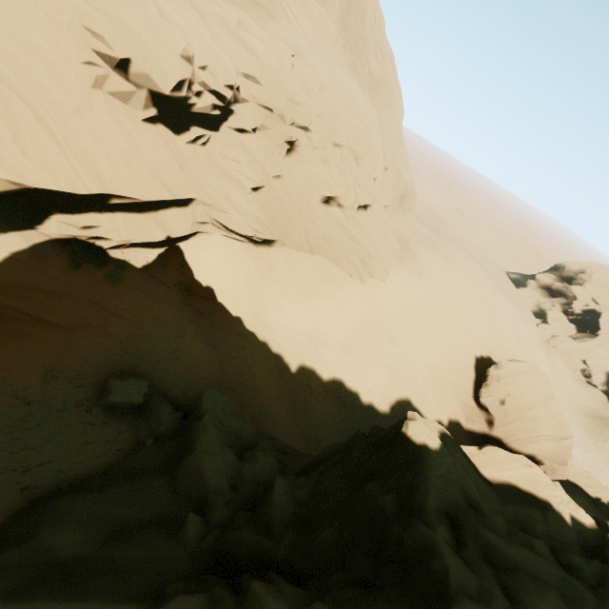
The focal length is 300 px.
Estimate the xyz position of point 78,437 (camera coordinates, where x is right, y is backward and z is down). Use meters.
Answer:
(-7.96, -10.72, 4.67)

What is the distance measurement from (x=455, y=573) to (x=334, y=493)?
345 centimetres

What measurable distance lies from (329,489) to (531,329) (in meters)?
58.4

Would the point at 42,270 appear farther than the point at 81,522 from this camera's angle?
Yes

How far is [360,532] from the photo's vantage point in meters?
7.86

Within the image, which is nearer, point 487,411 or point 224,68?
point 224,68

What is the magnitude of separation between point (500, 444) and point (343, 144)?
28380 millimetres

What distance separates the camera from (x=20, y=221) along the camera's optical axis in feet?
40.8

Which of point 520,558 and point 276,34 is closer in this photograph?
point 520,558

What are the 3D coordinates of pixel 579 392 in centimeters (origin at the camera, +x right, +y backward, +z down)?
(4094, -4541, 1313)

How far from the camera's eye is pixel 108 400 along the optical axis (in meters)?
11.7

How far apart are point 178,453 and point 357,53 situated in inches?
1208

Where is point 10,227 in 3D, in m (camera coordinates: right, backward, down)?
(-11.71, -12.15, -3.06)

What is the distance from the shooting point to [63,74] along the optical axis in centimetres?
1077

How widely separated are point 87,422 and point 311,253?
18.0 meters

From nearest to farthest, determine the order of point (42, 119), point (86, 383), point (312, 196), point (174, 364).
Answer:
point (42, 119) → point (86, 383) → point (174, 364) → point (312, 196)

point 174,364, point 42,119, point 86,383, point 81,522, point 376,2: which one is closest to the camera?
point 81,522

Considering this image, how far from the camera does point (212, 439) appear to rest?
11.5 meters

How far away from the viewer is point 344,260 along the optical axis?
86.9ft

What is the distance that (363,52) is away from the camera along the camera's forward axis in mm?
25734

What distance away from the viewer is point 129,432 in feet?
38.4

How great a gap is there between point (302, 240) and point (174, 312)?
1118 centimetres

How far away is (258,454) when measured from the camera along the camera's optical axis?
11625 millimetres
